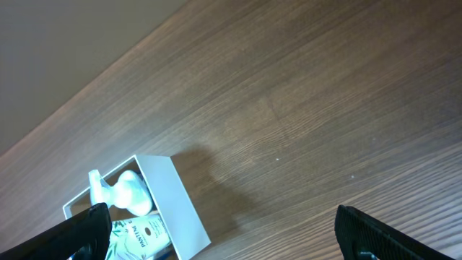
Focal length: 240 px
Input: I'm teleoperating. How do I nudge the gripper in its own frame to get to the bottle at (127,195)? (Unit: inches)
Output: 6.1 left, 6.5 down, 8.1 forward
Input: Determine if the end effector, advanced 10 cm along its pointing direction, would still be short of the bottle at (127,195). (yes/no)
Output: Yes.
